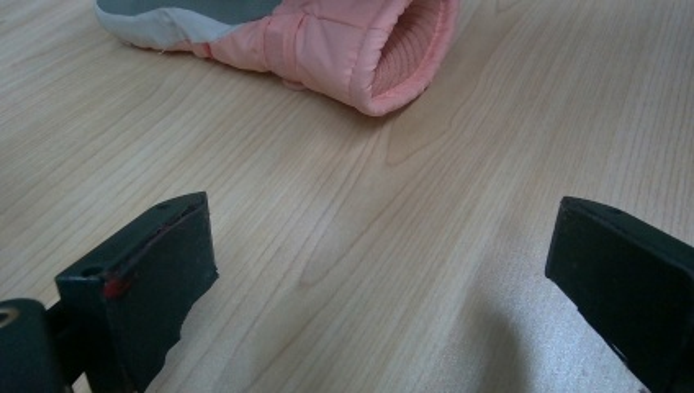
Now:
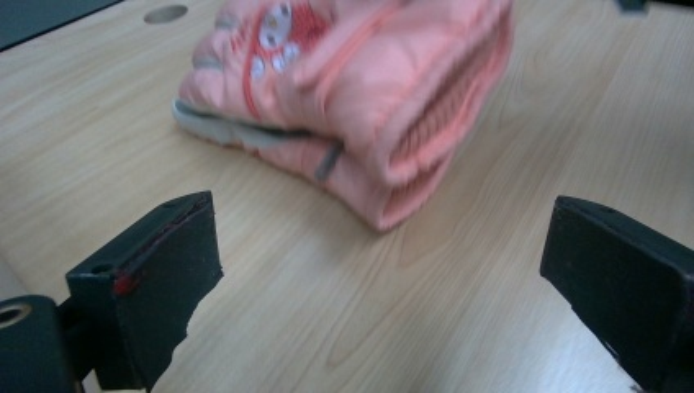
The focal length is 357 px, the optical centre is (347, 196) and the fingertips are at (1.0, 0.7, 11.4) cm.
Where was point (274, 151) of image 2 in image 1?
[228, 40]
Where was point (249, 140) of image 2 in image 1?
[197, 32]
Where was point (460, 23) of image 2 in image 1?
out of view
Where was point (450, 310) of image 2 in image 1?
[454, 210]
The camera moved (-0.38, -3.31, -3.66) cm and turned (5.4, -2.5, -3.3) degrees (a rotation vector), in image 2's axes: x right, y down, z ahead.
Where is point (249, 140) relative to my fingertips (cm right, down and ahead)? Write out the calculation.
In image 1: (197, 32)
Lens distortion: small
Corrected for the turn = (197, 32) rotated by (-5.4, 2.5, 3.3) degrees = (228, 66)
Shift in y = 66 - 140 = -74 px
Pixels from centre = 66 - 196 = -130 px
Depth = (focal length * move down - pixels from centre * move ahead) / shift = (357 * (-3.31) - (-130) * (-3.66)) / (-74) = (-1181.67 - 475.8) / (-74) = -1657.47 / (-74) = 22.4 cm
Right of the camera = (x - centre x) * depth / focal length = (249 - 347) * 22.4 / 357 = -6.1 cm
Down from the camera = (y - centre y) * depth / focal length = (140 - 196) * 22.4 / 357 = -3.5 cm
From the fingertips = (right, down, depth) - fingertips = (-6.1, -3.5, 22.4) - (1.0, 0.7, 11.4) = (-7.1, -4.2, 11.0) cm
Between the fingers? no
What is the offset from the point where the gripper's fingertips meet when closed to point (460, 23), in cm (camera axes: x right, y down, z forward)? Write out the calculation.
In image 1: out of view, so can't triangulate
Depth: about 15.9 cm
Right of the camera = (x - centre x) * depth / focal length = (460 - 347) * 15.9 / 357 = 5.0 cm
Down from the camera = (y - centre y) * depth / focal length = (23 - 196) * 15.9 / 357 = -7.7 cm
From the fingertips = (right, down, depth) - fingertips = (5.0, -7.7, 15.9) - (1.0, 0.7, 11.4) = (4.0, -8.4, 4.5) cm
Between the fingers? no
